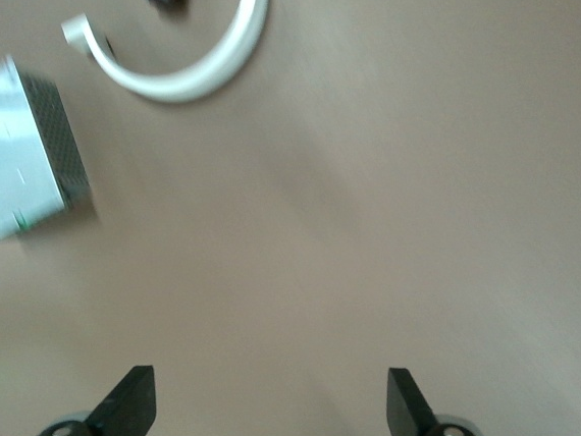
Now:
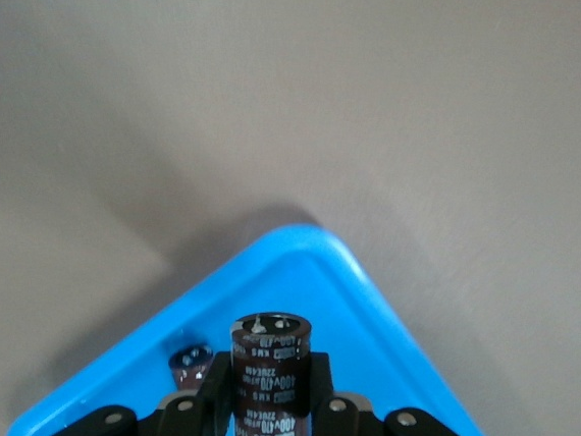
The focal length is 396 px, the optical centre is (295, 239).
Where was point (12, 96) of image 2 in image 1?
[316, 357]
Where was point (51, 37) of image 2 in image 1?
[352, 326]
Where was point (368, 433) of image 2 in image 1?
on the gripper
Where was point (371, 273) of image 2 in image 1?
out of view
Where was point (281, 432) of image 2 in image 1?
out of view
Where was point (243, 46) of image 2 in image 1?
[494, 355]
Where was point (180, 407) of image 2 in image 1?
on the gripper
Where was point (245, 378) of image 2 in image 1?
moved
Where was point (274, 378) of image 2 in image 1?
out of view
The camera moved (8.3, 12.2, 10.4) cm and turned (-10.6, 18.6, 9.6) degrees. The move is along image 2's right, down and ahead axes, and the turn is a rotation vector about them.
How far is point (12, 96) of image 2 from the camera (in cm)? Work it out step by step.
Same point in image 1: (316, 357)
Lens distortion: small
Corrected for the turn = (316, 357) rotated by (10.6, -18.6, -9.6) degrees = (200, 288)
Parallax in y = 288 - 96 = 192 px
Pixels from centre = 288 - 239 = 49 px
Depth = (focal length * move down - pixels from centre * move ahead) / parallax = (396 * 12.2 - 49 * 10.4) / 192 = (4831.2 - 509.6) / 192 = 4321.6 / 192 = 22.5 cm
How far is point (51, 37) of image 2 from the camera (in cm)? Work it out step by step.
Same point in image 1: (352, 326)
Lens distortion: small
Corrected for the turn = (352, 326) rotated by (10.6, -18.6, -9.6) degrees = (230, 251)
Parallax in y = 251 - 37 = 214 px
Pixels from centre = 251 - 239 = 12 px
Depth = (focal length * move down - pixels from centre * move ahead) / parallax = (396 * 12.2 - 12 * 10.4) / 214 = (4831.2 - 124.8) / 214 = 4706.4 / 214 = 22.0 cm
